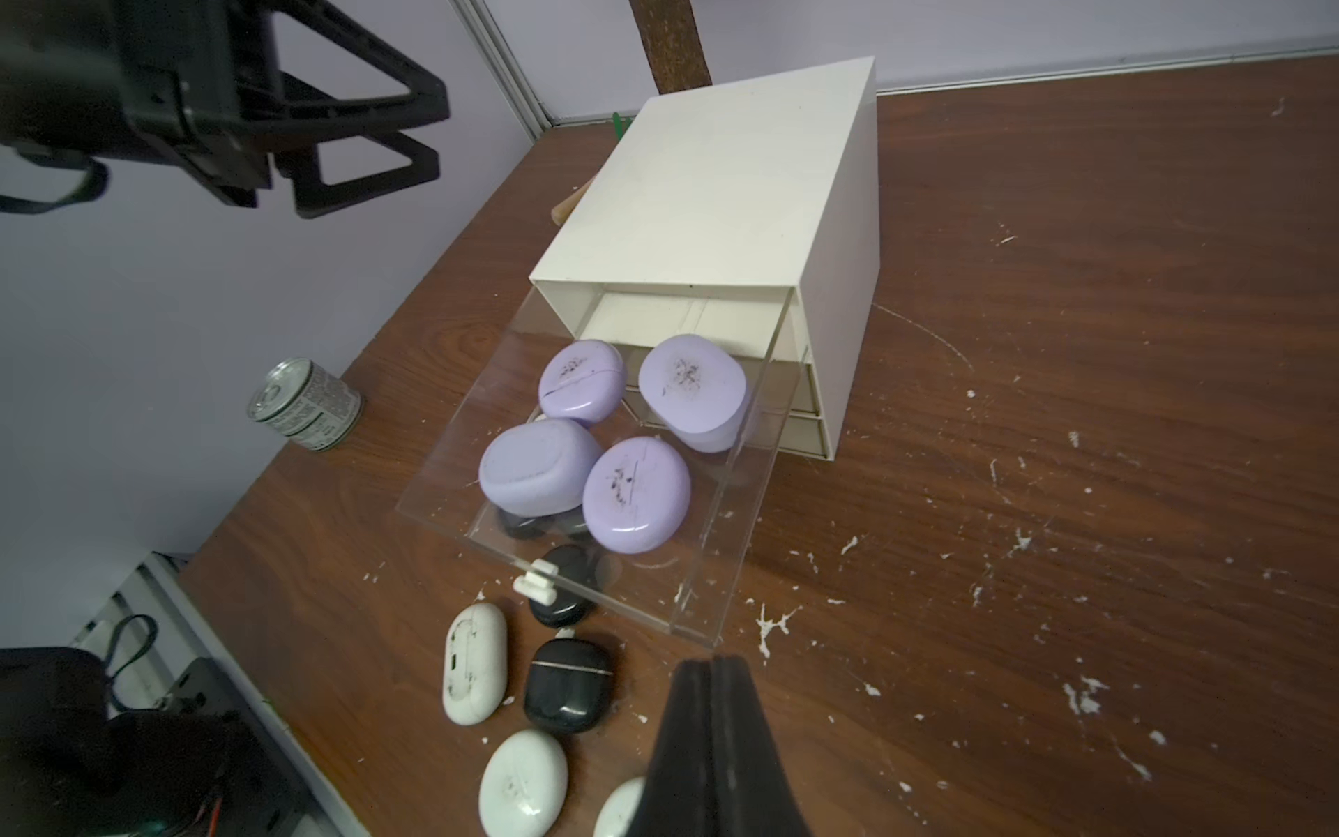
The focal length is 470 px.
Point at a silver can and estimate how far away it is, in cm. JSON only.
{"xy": [304, 402], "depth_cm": 48.4}
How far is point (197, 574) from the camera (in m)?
0.49
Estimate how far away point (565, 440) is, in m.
0.23
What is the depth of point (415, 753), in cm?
30.8
